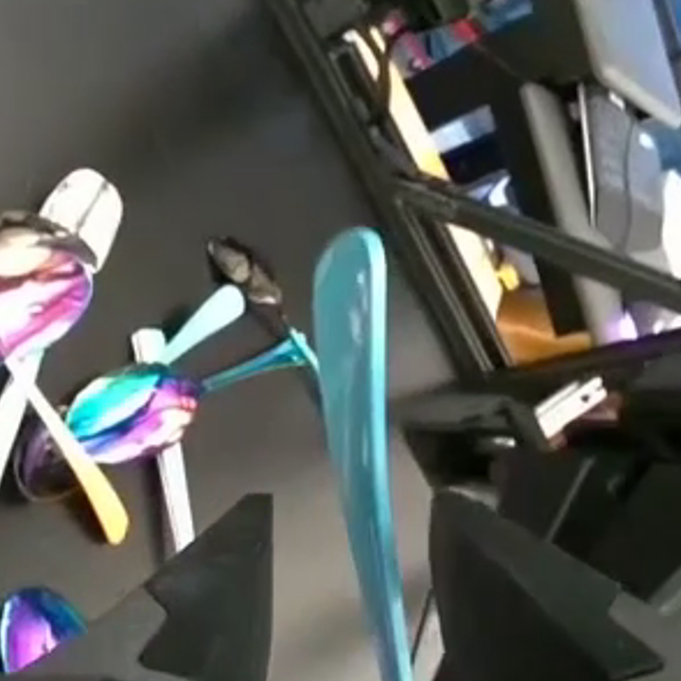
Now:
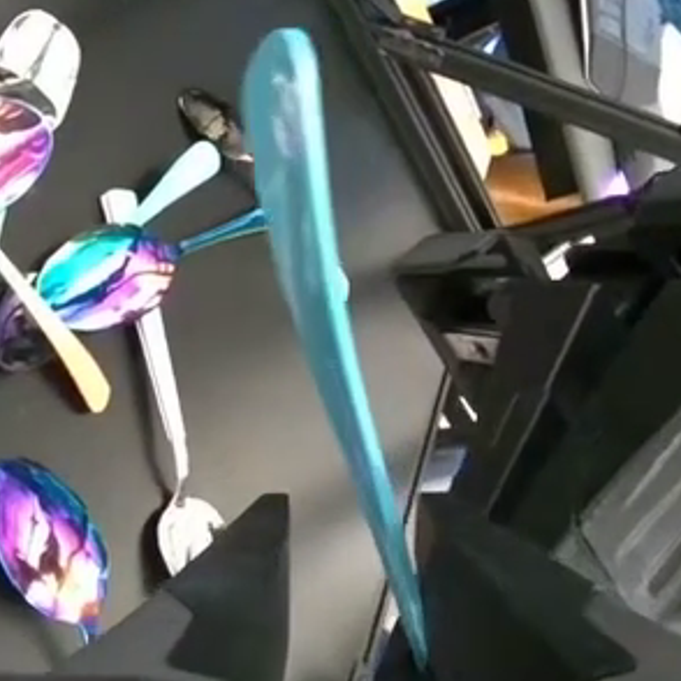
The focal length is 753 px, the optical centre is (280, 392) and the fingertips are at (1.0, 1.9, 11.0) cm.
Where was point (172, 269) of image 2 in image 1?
[194, 405]
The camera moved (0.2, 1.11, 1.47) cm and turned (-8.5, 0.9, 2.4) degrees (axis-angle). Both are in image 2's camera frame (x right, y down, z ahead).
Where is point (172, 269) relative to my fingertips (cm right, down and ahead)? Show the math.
Same point in image 1: (194, 405)
Lens distortion: small
Corrected for the turn = (194, 405) rotated by (8.5, -0.9, -2.4) degrees = (179, 297)
Parallax in y = 297 - 269 = 28 px
Pixels from centre = 297 - 392 = -95 px
Depth = (focal length · move down - pixels from centre · move ahead) / parallax = (753 · 1.11 - (-95) · 1.47) / 28 = (835.83 - (-139.65)) / 28 = 975.48 / 28 = 34.8 cm
Right of the camera = (x - centre x) · depth / focal length = (172 - 280) · 34.8 / 753 = -5.0 cm
Down from the camera = (y - centre y) · depth / focal length = (269 - 392) · 34.8 / 753 = -5.7 cm
Offset = (right, down, depth) - fingertips = (-5.0, -5.7, 34.8) - (1.0, 1.9, 11.0) = (-6.0, -7.6, 23.8) cm
Is that point where the fingertips would close? no
